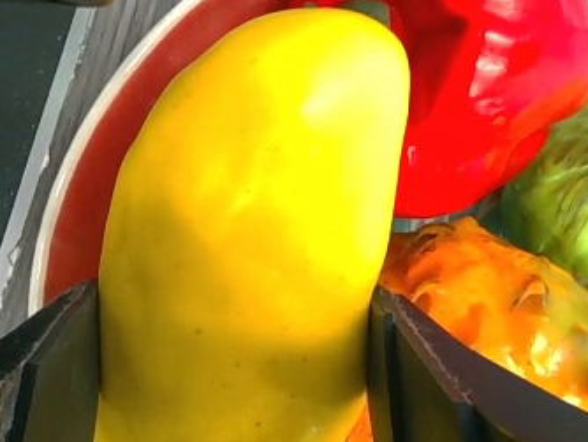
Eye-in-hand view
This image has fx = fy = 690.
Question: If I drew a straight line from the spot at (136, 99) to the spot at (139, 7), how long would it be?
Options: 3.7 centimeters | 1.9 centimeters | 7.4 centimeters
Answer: 3.7 centimeters

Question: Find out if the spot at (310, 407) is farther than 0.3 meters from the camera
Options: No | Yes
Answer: No

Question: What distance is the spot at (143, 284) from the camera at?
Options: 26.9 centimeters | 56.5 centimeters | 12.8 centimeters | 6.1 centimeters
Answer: 12.8 centimeters

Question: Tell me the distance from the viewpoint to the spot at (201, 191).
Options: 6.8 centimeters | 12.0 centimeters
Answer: 12.0 centimeters

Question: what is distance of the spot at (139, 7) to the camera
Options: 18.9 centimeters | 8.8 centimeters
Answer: 18.9 centimeters

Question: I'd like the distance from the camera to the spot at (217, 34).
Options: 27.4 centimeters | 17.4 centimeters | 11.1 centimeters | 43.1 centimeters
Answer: 17.4 centimeters

